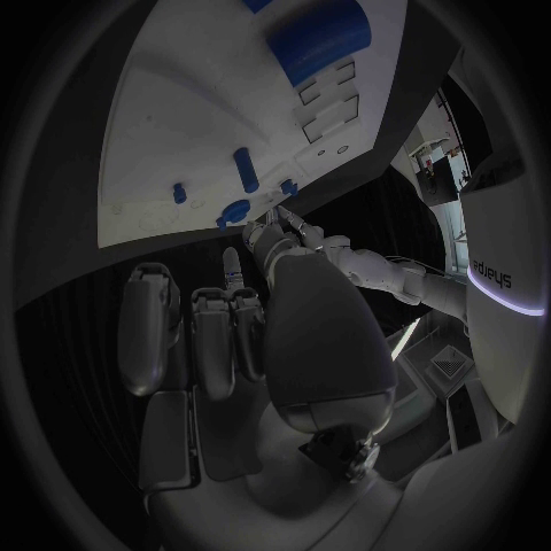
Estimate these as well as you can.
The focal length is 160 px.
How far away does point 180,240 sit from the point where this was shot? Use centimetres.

31.9 centimetres

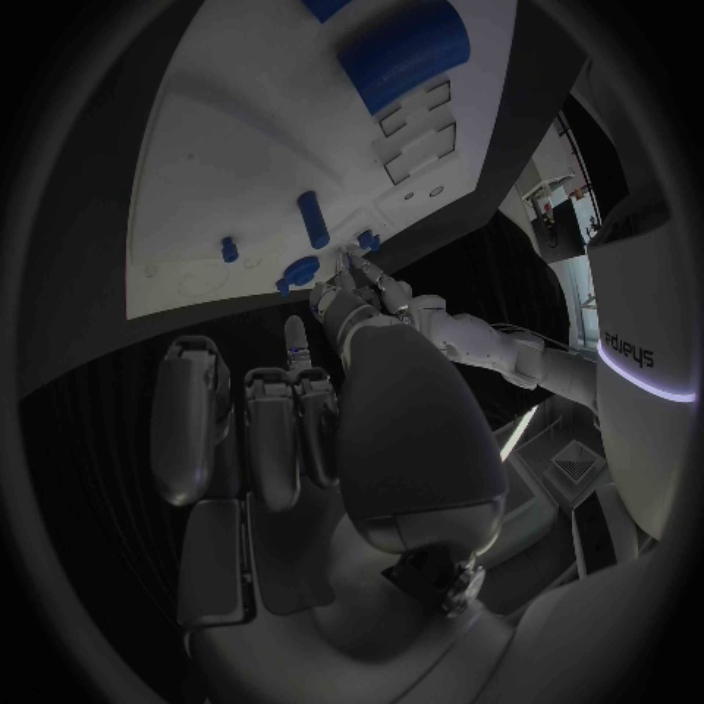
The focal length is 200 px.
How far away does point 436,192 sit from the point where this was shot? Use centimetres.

23.2 centimetres

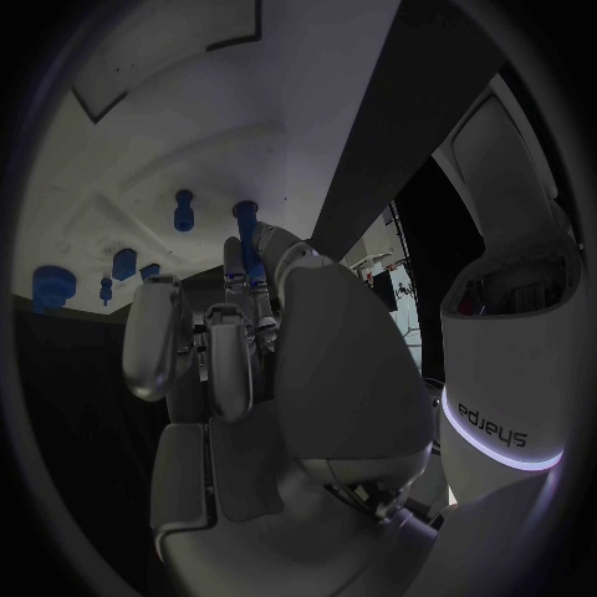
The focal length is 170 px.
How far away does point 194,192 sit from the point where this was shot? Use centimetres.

9.3 centimetres

